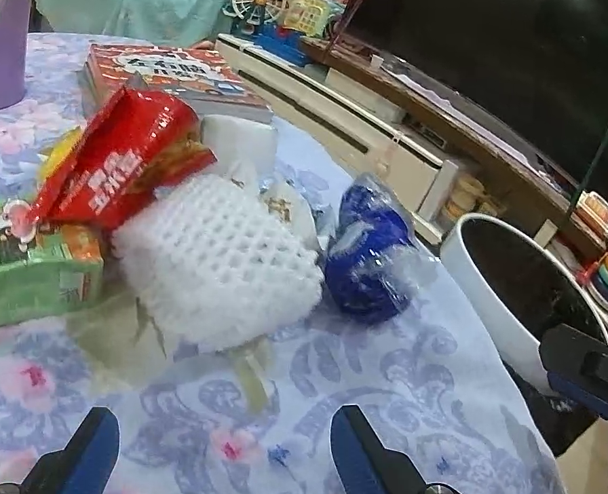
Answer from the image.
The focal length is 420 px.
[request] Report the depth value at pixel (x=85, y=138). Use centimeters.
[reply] approx. 14.7 centimeters
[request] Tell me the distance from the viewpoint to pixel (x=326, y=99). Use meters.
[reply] approx. 1.441 meters
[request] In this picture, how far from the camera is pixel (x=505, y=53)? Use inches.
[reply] approx. 46.4 inches
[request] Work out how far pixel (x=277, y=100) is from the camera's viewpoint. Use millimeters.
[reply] approx. 1577 millimeters
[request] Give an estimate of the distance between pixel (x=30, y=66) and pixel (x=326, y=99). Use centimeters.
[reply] approx. 118.3 centimeters
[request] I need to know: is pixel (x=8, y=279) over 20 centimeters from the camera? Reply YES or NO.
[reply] NO
